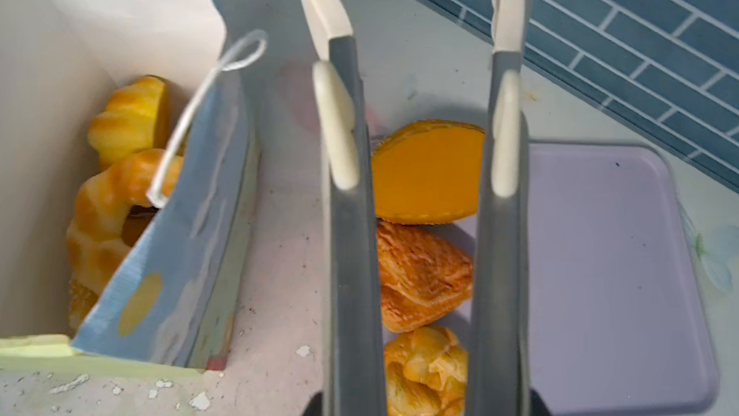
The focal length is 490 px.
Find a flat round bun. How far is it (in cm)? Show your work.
Location: (425, 172)
Endpoints: (428, 120), (428, 224)
Apparent size = 224 − 120 = 104 px
Real size ≈ 9.9 cm
Depth = focal length × real size ÷ apparent size = 490 × 9.9 ÷ 104 = 46.6 cm
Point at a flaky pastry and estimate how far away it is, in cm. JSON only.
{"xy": [419, 275], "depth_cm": 44.4}
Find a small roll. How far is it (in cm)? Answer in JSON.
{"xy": [425, 381], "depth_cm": 42.9}
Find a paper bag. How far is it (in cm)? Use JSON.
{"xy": [31, 105], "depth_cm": 31.3}
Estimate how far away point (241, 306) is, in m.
0.471
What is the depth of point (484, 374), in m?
0.075
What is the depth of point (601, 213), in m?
0.563
